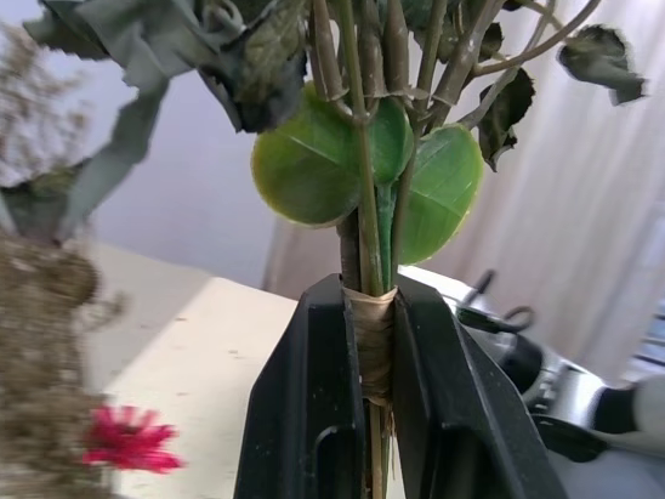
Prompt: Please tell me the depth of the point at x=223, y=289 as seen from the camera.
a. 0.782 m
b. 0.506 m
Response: a

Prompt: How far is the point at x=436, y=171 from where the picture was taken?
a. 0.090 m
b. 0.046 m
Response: a

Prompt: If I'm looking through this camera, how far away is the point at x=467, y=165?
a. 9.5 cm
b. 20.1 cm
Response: a

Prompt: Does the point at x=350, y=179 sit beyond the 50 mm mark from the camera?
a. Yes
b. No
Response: a

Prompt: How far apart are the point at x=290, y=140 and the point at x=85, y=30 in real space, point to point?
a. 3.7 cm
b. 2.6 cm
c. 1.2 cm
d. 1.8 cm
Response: a

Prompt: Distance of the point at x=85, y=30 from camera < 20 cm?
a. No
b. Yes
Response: b

